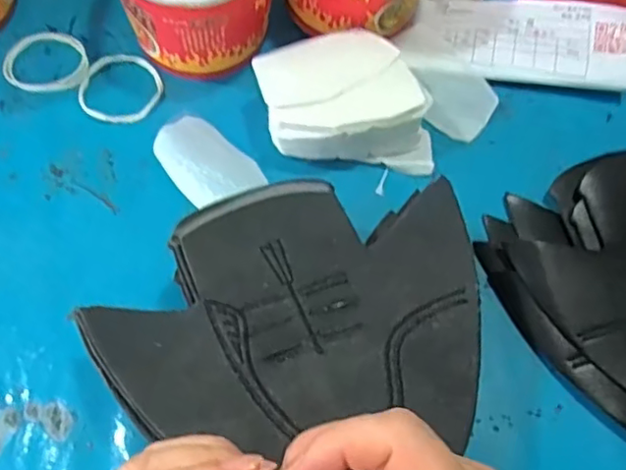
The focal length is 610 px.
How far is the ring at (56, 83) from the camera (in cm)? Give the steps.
Endpoints: (2, 63), (89, 63)
Physical size ~ 6.2 cm
Size in the image = 89 - 2 = 87 px
Depth = focal length * physical size / size in the image = 610 * 6.2 / 87 = 43.5 cm
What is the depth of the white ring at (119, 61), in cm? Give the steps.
Endpoints: (77, 90), (164, 90)
Physical size ~ 6.1 cm
Size in the image = 164 - 77 = 87 px
Depth = focal length * physical size / size in the image = 610 * 6.1 / 87 = 42.8 cm
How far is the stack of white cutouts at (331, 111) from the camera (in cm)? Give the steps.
Endpoints: (263, 101), (430, 101)
Physical size ~ 11.2 cm
Size in the image = 430 - 263 = 167 px
Depth = focal length * physical size / size in the image = 610 * 11.2 / 167 = 40.9 cm
